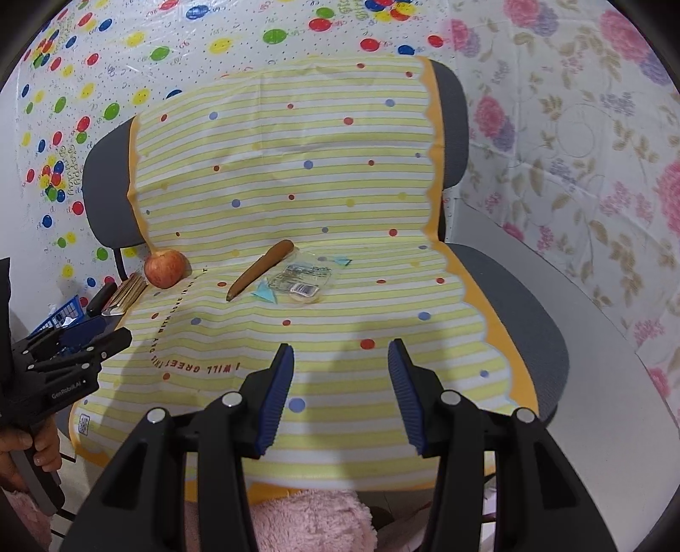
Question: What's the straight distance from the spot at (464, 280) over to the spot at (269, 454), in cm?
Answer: 31.4 cm

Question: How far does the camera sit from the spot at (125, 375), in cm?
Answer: 24.3 cm

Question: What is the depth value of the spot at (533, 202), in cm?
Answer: 43.4 cm

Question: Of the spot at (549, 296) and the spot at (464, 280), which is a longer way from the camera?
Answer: the spot at (549, 296)

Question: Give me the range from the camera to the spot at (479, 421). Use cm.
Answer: 6.3 cm

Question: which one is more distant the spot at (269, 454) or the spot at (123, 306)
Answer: the spot at (123, 306)

